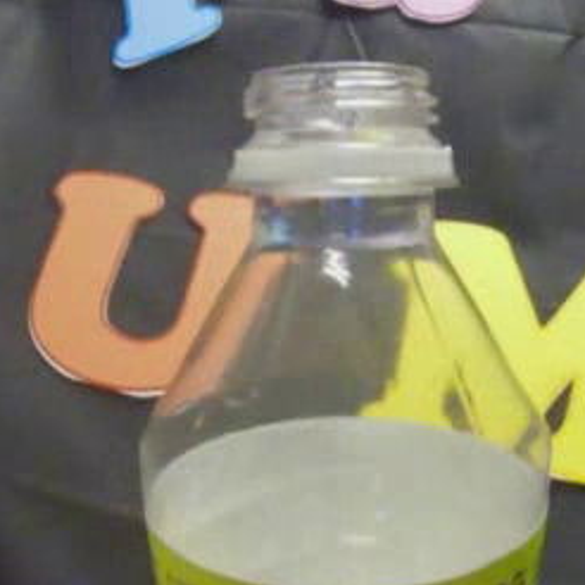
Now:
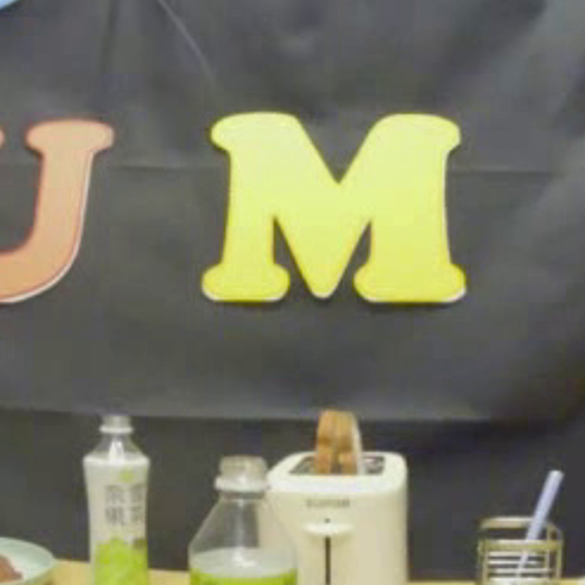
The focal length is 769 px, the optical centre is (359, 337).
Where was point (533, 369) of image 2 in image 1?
out of view
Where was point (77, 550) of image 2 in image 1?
out of view
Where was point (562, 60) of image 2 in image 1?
out of view
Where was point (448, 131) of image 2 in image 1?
out of view
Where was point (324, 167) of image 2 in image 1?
[529, 303]
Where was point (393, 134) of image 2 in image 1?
out of view
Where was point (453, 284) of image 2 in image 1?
out of view
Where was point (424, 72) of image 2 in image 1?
out of view
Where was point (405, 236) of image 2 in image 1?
out of view
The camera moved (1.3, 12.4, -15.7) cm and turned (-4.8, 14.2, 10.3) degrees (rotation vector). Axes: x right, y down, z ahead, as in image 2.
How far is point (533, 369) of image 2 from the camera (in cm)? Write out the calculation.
In image 1: out of view, so can't triangulate
Depth by eye ≈ 89.6 cm
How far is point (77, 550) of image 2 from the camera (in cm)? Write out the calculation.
In image 1: out of view, so can't triangulate
Depth by eye ≈ 87.9 cm
